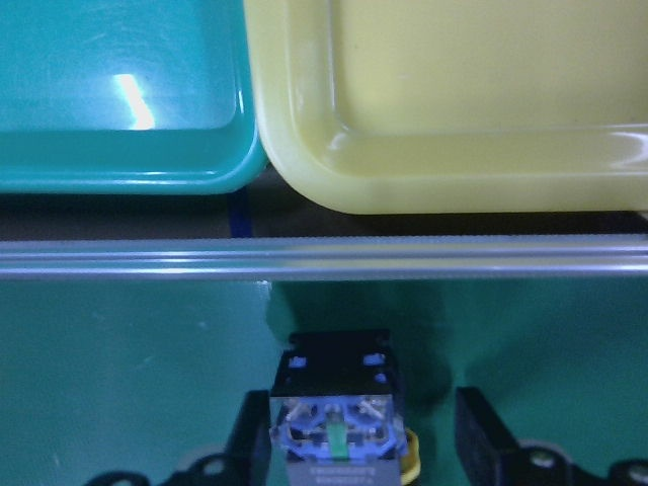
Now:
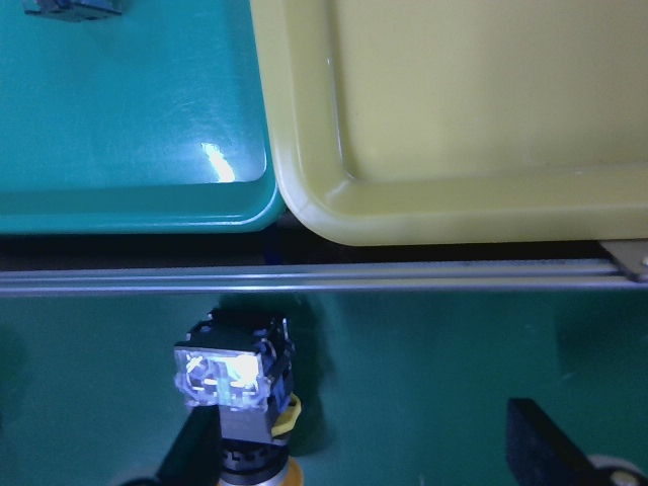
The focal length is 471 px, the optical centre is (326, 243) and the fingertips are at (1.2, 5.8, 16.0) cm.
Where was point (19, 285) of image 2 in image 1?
out of view
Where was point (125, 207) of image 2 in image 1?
[44, 157]
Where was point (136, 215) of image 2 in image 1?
[61, 168]
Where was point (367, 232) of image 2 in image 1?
[370, 197]
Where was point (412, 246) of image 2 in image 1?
[421, 215]
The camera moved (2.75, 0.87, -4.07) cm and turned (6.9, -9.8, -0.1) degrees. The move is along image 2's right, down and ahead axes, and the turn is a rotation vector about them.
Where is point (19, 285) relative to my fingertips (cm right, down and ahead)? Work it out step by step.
Match in image 1: out of view, so can't triangulate
Depth: about 22.3 cm
Right of the camera = (x - centre x) * depth / focal length = (19 - 326) * 22.3 / 471 = -14.5 cm
Down from the camera = (y - centre y) * depth / focal length = (285 - 243) * 22.3 / 471 = 2.0 cm
Offset = (right, down, depth) - fingertips = (-14.5, 2.0, 22.3) - (1.2, 5.8, 16.0) = (-15.7, -3.8, 6.3) cm
Between the fingers? no
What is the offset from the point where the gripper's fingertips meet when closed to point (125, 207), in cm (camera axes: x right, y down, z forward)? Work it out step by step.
Match in image 1: (44, 157)
Lens distortion: small
With the camera's turn undone = (44, 157) rotated by (-6.9, 9.8, 0.1) degrees = (147, 219)
Parallax in x = 147 - 125 = 22 px
Pixels from centre = 147 - 326 = -179 px
Depth = (focal length * move right - pixels from centre * move ahead) / parallax = (471 * 2.75 - (-179) * (-4.07)) / 22 = (1295.25 - 728.53) / 22 = 566.72 / 22 = 25.8 cm
Right of the camera = (x - centre x) * depth / focal length = (125 - 326) * 25.8 / 471 = -11.0 cm
Down from the camera = (y - centre y) * depth / focal length = (207 - 243) * 25.8 / 471 = -2.0 cm
Offset = (right, down, depth) - fingertips = (-11.0, -2.0, 25.8) - (1.2, 5.8, 16.0) = (-12.2, -7.8, 9.8) cm
Between the fingers? no
